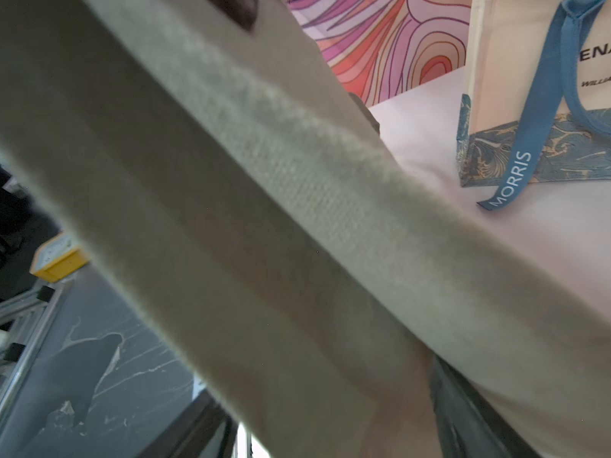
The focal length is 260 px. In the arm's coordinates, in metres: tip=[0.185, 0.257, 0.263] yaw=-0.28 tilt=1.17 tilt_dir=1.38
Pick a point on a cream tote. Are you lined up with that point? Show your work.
Cream tote: pixel (543, 60)
Spot straight below the gripper: (390, 431)
Offset right in the picture: about 0.227 m
Offset up in the picture: about 0.312 m
Picture right, in the arm's axes = (cos(yaw), sin(yaw)) = (cos(-0.28), sin(-0.28)) = (0.961, -0.276)
Picture up, in the arm's axes = (-sin(yaw), cos(yaw)) = (0.276, 0.961)
Move = offset right * picture right + offset up * picture up = 0.227 * (0.961, -0.276) + 0.312 * (0.276, 0.961) = (0.304, 0.237) m
Goal = tip + move = (0.185, 0.257) + (0.304, 0.237) = (0.489, 0.494) m
Length of the move = sqrt(0.304^2 + 0.237^2) = 0.385 m
Lined up (within 0.02 m)? 0.385 >= 0.02, so no
